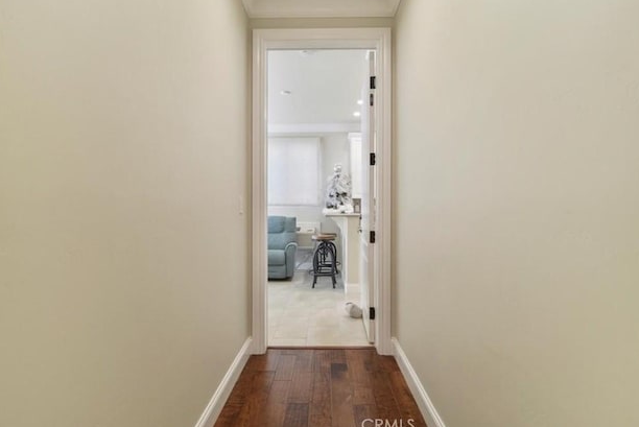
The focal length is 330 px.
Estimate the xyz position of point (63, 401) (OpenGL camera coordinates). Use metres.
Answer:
(-0.57, -0.42, -0.73)

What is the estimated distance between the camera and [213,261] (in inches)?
65.5

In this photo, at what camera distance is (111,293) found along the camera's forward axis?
87 centimetres

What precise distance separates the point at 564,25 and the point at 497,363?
35.9 inches

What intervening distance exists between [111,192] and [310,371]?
1.80 metres

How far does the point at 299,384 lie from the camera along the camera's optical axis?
2.04m

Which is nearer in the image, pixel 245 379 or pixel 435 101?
pixel 435 101

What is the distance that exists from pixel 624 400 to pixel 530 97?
0.67 metres

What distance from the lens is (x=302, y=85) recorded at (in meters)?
4.21

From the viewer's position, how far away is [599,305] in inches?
25.4

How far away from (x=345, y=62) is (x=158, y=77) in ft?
9.12

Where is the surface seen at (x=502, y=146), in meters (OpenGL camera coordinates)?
(0.53, 0.19, -0.96)

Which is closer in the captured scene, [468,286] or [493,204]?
[493,204]

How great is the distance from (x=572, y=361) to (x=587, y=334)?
3.3 inches

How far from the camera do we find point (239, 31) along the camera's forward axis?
2.15 m

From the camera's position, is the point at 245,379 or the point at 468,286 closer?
the point at 468,286

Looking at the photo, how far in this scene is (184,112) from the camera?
1.31 m

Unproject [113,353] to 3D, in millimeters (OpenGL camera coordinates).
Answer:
(-557, -378, -890)

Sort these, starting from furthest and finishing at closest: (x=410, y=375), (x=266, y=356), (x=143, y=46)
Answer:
(x=266, y=356)
(x=410, y=375)
(x=143, y=46)

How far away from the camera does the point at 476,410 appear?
3.80 ft

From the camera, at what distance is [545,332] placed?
795mm

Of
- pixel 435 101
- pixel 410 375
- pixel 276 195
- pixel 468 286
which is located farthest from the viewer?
pixel 276 195

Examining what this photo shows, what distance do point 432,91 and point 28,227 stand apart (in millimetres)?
1593
